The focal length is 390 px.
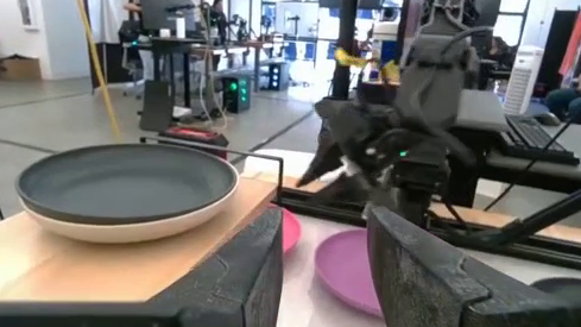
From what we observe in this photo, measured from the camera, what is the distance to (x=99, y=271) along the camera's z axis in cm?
28.6

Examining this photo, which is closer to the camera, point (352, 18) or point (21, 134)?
point (352, 18)

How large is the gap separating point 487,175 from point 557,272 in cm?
37.4

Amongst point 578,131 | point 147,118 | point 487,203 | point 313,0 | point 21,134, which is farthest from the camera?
point 313,0

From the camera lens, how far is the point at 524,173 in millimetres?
873

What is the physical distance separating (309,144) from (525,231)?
2.958 metres

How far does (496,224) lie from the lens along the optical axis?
696 millimetres

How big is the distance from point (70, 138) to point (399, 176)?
349.4 cm

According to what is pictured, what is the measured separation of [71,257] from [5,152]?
3460 mm

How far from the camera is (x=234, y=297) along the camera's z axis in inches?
2.38

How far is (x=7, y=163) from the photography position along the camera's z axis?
2830 mm

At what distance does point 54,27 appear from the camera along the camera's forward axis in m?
5.253

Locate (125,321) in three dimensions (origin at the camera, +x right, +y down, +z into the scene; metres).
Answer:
(-0.015, 0.014, 0.034)

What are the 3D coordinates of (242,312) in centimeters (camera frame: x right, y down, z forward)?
(-0.7, 2.3, 6.0)

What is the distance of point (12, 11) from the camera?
5.193m

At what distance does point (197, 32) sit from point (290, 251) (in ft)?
13.310

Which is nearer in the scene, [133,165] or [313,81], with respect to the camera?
[133,165]

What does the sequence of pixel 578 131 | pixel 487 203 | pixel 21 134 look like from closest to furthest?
pixel 487 203
pixel 578 131
pixel 21 134

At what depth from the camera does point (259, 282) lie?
0.234 ft

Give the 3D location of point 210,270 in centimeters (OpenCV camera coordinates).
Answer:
(-1.5, 1.9, 7.0)

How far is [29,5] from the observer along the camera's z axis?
5.164 metres

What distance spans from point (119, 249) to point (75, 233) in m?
0.036
